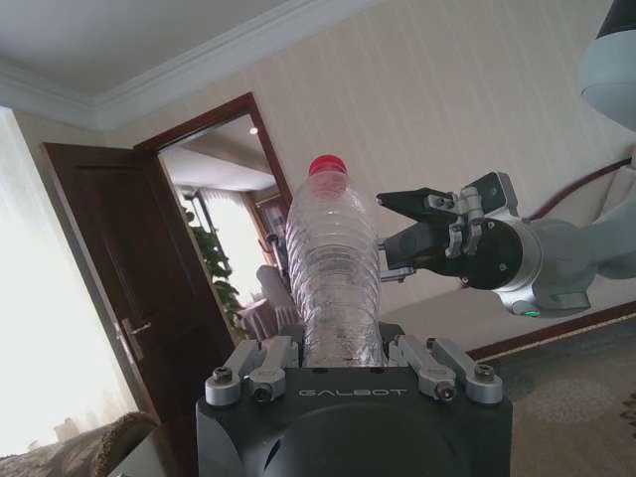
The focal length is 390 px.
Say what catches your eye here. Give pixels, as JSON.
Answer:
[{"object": "bottle", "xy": [333, 269]}]

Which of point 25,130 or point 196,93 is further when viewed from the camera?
point 196,93

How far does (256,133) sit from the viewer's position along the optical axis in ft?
8.522

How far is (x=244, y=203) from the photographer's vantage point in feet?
12.149

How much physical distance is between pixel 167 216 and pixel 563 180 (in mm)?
2549

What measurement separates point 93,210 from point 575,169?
2.766 meters

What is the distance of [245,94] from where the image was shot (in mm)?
2515

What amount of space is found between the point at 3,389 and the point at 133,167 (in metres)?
1.538

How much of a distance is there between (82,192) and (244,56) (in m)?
1.293

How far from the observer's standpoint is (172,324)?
2.389m

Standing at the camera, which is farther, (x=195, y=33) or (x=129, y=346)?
(x=195, y=33)

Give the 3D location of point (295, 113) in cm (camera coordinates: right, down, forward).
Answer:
(-15.9, -83.6, 251.1)

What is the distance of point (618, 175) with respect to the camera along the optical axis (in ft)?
7.227

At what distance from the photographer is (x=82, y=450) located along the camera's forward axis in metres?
1.136

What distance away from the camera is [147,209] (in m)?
2.521

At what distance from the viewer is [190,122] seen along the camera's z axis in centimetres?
257.2

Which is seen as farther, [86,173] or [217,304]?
[217,304]

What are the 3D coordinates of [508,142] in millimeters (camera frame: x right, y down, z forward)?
(1134, -611, 2351)
